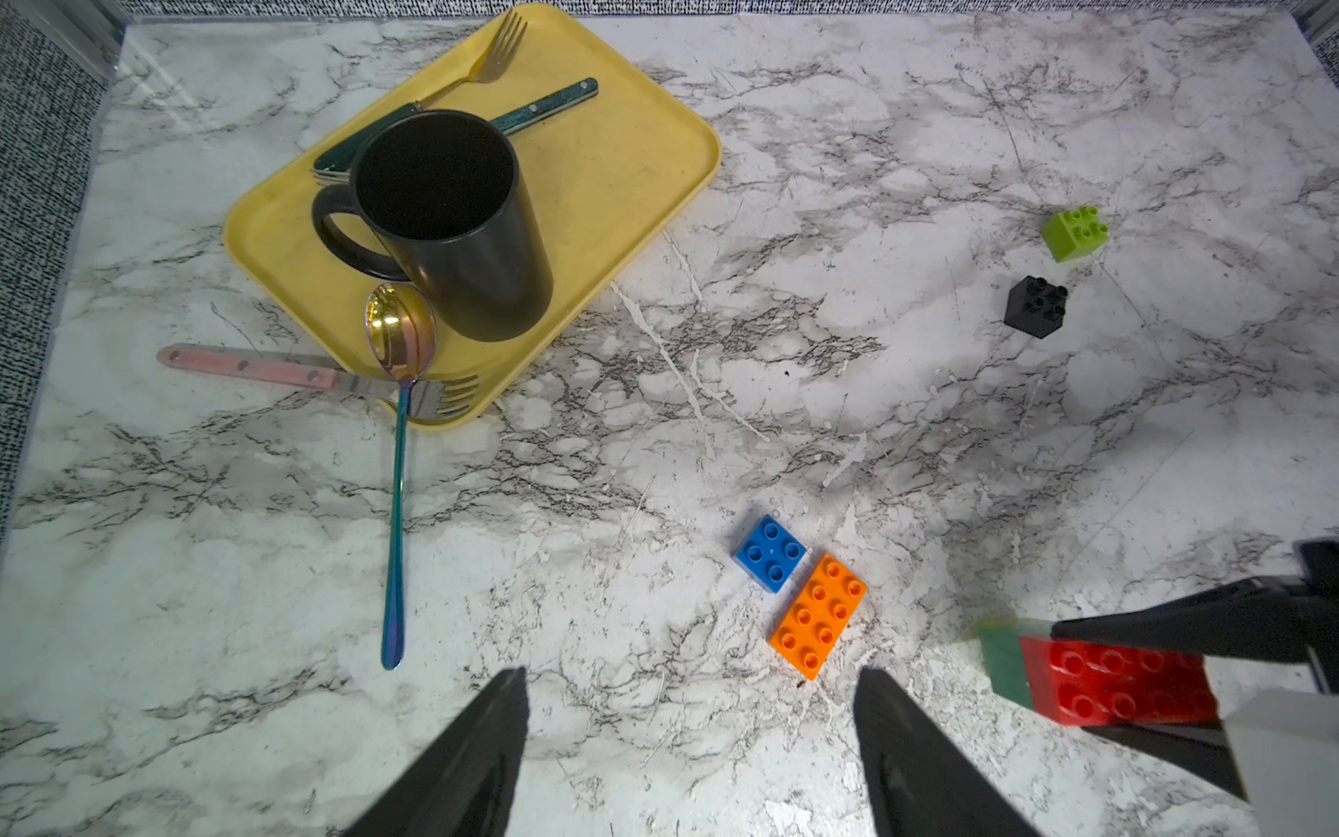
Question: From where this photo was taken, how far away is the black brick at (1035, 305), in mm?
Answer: 336 mm

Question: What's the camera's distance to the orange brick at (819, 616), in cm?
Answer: 27.5 cm

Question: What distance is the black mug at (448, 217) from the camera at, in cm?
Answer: 29.1 cm

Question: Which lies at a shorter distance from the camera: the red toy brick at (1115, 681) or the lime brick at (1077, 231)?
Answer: the red toy brick

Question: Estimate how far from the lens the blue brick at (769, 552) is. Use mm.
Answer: 274 mm

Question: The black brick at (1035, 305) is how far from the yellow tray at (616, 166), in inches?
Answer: 12.6 in

